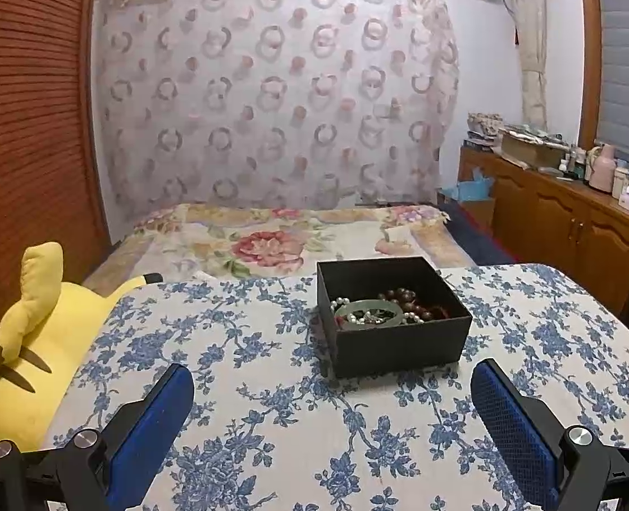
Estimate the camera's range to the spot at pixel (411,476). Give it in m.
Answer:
0.21
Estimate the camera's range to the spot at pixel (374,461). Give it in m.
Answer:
0.22
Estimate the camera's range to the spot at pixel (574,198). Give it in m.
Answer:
1.25
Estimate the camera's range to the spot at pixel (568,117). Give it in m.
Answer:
1.58
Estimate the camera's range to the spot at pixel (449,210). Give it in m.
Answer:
1.57
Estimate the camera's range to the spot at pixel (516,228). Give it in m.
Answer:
1.69
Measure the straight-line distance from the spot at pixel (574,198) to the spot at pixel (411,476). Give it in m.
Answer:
1.60
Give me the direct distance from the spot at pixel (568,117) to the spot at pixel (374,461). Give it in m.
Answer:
2.28
